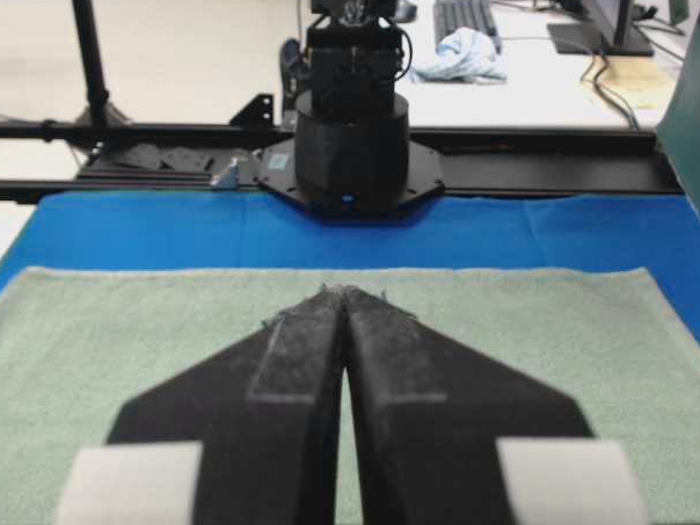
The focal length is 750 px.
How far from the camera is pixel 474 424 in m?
0.08

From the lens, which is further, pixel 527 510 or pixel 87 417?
pixel 87 417

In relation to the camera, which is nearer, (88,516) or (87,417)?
(88,516)

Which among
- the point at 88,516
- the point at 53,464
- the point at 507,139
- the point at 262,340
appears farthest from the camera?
the point at 507,139

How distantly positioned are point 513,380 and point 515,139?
2.421ft

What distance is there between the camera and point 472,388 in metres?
0.09

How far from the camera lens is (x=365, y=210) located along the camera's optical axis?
0.65 meters

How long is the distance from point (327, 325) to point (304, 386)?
1.19 inches

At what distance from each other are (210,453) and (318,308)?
58 millimetres

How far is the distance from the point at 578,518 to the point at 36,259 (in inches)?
22.94

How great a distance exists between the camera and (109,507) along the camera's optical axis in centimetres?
7.5

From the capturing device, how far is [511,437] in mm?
80

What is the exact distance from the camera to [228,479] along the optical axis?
0.251 ft

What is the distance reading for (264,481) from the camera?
76mm

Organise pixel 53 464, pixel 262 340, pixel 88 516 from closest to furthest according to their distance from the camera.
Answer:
1. pixel 88 516
2. pixel 262 340
3. pixel 53 464

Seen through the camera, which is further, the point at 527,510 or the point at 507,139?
the point at 507,139

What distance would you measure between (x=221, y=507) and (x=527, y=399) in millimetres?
38

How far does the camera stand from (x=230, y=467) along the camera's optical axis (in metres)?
0.08

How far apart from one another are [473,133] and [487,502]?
2.462 feet

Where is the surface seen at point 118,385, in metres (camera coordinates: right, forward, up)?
(-0.146, 0.471, -0.077)

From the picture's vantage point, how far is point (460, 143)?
0.80 meters

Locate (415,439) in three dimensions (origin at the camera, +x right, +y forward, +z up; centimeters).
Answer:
(0.7, 8.1, -1.9)

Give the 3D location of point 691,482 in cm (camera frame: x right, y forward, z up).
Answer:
(18.5, 40.8, -11.9)
